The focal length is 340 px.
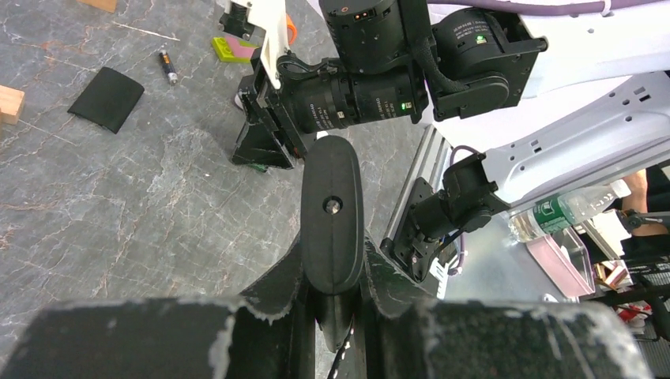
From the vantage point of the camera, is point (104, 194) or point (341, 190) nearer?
point (341, 190)

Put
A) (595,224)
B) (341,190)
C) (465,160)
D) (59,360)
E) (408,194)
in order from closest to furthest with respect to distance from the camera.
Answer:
1. (59,360)
2. (341,190)
3. (465,160)
4. (408,194)
5. (595,224)

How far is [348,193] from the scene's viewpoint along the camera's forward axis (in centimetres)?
8.1

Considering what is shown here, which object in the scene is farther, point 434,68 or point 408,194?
point 408,194

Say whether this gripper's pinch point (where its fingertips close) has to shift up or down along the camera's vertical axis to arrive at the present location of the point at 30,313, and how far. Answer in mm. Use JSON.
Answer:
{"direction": "down", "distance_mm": 63}

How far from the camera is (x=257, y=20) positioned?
9.61 inches

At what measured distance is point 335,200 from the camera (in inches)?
3.22

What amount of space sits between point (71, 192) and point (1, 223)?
0.149 feet

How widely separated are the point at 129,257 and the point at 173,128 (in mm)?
143

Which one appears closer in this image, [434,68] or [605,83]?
[434,68]

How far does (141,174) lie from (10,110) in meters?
0.098

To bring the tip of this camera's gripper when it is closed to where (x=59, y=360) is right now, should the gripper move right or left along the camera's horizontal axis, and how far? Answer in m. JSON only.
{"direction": "left", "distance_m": 0.024}

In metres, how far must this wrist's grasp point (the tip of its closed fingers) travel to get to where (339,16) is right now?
0.146

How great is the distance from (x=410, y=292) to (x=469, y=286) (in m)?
0.547

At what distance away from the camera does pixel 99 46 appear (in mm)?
343

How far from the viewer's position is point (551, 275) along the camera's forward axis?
79.1cm

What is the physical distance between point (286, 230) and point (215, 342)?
0.359 meters

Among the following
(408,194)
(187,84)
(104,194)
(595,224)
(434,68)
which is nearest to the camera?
(434,68)

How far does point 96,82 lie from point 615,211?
1.538 meters

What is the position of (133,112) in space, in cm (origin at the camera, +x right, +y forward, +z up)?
(-20.4, 33.4, 7.7)

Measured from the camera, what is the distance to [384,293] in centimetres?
7.8

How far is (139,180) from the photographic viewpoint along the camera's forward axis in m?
0.308

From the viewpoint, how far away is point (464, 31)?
0.263m

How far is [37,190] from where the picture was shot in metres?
0.256

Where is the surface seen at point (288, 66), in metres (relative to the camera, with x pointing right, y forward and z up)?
(-0.045, 0.298, 0.108)

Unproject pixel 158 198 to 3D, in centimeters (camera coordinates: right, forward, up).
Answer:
(-16.7, 31.2, -0.7)

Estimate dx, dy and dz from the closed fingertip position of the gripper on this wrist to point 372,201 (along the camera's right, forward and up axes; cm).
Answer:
(5.0, 36.1, 0.2)
